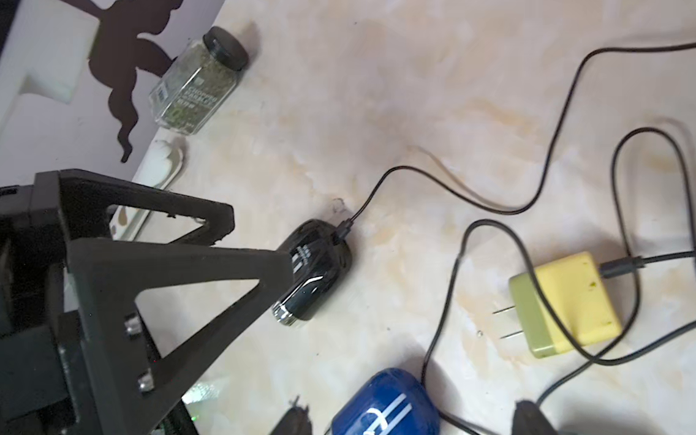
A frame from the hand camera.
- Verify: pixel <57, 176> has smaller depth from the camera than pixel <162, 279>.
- no
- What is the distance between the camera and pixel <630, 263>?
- 7.4 inches
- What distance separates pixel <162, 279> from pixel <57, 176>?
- 3.9 inches
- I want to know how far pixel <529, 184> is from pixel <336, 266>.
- 5.6 inches
